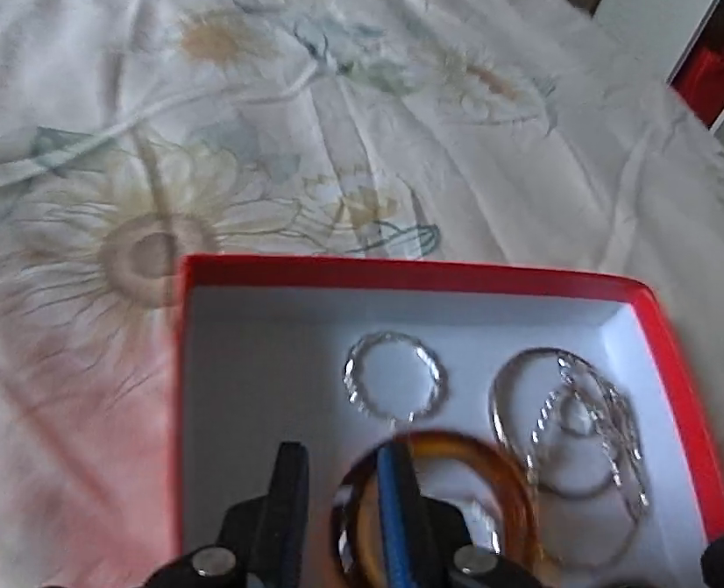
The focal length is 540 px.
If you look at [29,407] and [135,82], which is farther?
[135,82]

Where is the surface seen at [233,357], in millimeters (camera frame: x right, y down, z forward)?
(-46, 22, 187)

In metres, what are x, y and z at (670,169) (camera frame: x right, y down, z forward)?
(0.246, -0.101, 0.373)

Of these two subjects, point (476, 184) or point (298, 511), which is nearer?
point (298, 511)

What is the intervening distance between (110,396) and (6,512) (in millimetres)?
57

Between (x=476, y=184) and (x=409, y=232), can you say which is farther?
(x=476, y=184)

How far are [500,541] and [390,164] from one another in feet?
0.640

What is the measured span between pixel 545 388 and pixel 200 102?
0.780 ft

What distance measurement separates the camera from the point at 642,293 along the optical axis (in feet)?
0.748

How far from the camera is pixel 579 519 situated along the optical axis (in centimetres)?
19.1

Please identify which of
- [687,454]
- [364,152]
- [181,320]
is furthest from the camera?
[364,152]

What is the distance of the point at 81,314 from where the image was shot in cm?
18.7

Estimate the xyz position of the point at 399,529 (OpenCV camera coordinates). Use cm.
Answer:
(0.7, 4.1, 8.7)

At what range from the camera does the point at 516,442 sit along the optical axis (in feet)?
0.665

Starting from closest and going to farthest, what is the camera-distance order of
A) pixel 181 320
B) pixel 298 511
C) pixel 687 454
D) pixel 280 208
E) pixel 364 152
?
pixel 298 511, pixel 181 320, pixel 687 454, pixel 280 208, pixel 364 152

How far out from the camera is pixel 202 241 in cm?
22.3

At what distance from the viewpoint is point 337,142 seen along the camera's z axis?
28.8 centimetres

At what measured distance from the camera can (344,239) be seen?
24.1 centimetres

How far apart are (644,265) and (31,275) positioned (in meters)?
0.312

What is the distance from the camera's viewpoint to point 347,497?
0.539 feet

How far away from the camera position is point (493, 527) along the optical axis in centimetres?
17.8

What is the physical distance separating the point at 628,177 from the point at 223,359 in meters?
0.304

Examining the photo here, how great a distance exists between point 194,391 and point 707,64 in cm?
157.5
